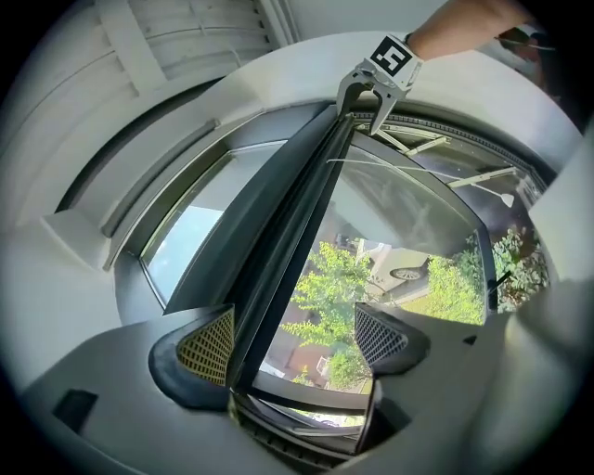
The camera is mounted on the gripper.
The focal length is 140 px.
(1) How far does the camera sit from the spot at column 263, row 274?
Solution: Close to 14.0cm.
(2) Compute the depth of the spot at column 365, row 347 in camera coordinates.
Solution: It's about 7.1cm away.
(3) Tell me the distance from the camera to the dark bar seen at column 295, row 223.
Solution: Somewhere near 17.2cm.
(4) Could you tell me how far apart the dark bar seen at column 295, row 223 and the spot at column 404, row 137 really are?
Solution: I get 47.7cm.
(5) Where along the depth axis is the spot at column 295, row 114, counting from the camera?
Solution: The camera is 42.7cm from the spot at column 295, row 114.
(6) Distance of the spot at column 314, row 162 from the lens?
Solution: 22.0cm or so.
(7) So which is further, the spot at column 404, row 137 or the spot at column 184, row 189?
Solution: The spot at column 184, row 189 is deeper.
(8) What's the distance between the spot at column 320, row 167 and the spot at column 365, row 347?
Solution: It's about 23.5cm.
